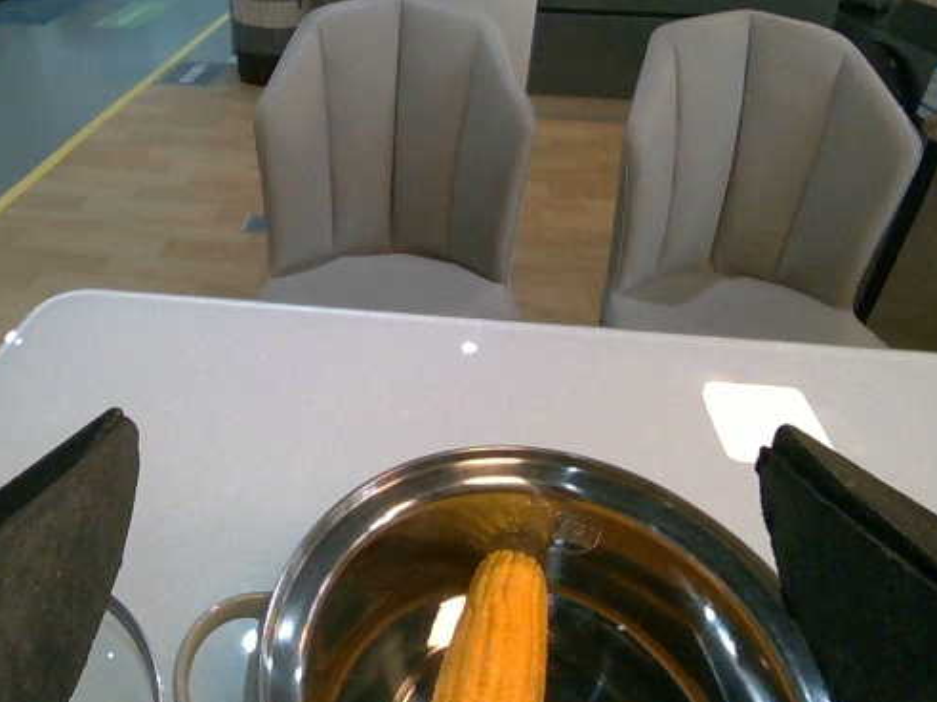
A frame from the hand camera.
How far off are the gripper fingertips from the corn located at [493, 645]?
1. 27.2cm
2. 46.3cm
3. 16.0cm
1
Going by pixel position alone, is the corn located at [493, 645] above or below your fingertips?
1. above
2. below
2
